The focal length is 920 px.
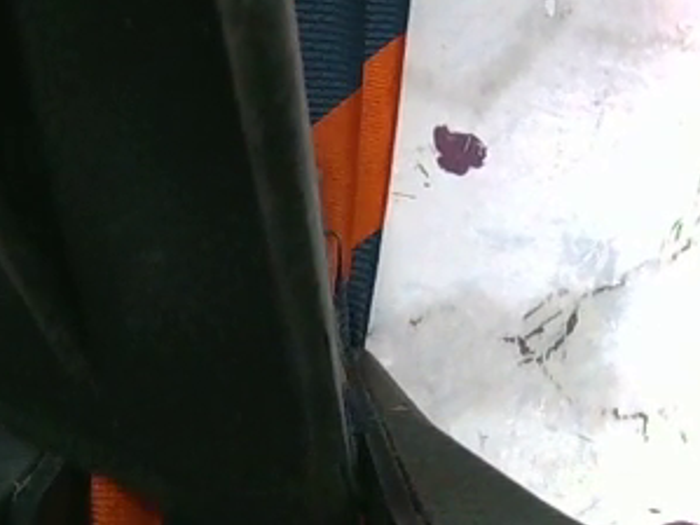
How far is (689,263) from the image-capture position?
0.157 m

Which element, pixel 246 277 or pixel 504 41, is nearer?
pixel 246 277

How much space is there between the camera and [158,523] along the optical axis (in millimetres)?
114

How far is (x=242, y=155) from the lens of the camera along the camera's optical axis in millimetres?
64

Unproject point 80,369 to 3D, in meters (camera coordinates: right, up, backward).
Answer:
(-0.024, -0.010, -0.081)

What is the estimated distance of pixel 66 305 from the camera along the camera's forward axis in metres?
0.074

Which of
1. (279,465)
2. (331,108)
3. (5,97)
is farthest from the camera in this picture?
(331,108)

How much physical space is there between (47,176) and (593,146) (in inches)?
4.41

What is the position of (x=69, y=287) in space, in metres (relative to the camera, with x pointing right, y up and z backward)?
(-0.023, -0.002, -0.073)

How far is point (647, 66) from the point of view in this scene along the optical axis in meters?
0.158

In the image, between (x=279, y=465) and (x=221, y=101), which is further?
(x=279, y=465)

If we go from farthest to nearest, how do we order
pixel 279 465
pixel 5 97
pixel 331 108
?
1. pixel 331 108
2. pixel 279 465
3. pixel 5 97

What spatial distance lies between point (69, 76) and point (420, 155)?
0.333 feet

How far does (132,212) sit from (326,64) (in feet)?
0.300

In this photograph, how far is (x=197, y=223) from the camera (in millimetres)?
69

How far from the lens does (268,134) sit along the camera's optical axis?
6.2cm

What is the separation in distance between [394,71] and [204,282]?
9.2 cm

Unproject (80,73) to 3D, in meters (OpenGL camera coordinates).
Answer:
(-0.018, 0.012, -0.059)

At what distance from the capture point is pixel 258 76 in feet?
0.191

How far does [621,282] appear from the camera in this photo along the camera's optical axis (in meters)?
0.156

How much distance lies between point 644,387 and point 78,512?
0.319 ft

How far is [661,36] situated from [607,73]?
0.011m

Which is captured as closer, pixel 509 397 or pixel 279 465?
pixel 279 465
